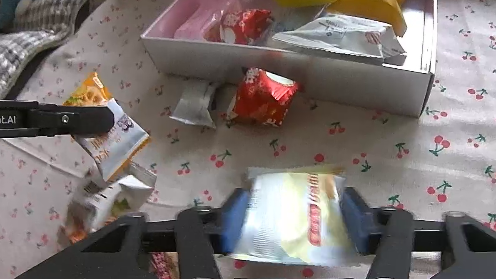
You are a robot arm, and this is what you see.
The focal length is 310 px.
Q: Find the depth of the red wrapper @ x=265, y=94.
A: 19.5 cm
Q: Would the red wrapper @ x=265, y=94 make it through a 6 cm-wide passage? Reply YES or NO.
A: YES
